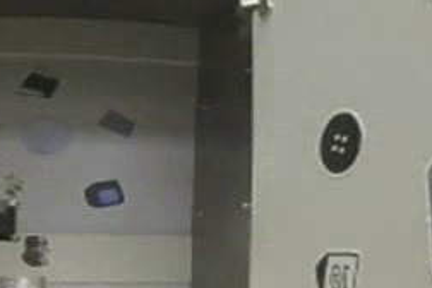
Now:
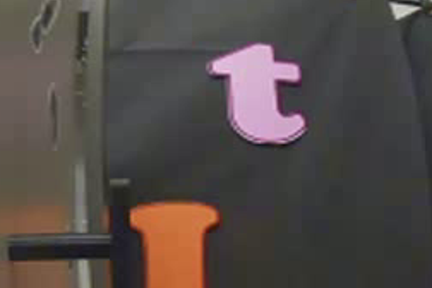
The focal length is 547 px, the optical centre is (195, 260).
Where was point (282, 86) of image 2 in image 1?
hidden
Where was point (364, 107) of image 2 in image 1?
hidden
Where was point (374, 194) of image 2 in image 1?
hidden
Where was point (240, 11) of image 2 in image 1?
hidden
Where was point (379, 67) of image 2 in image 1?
out of view
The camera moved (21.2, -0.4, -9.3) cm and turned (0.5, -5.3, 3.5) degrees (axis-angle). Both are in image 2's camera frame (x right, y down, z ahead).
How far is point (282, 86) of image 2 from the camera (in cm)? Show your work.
Match in image 1: hidden, so can't triangulate
Depth ~ 116.1 cm
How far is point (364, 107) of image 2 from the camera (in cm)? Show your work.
Match in image 1: hidden, so can't triangulate
Depth ~ 118.5 cm
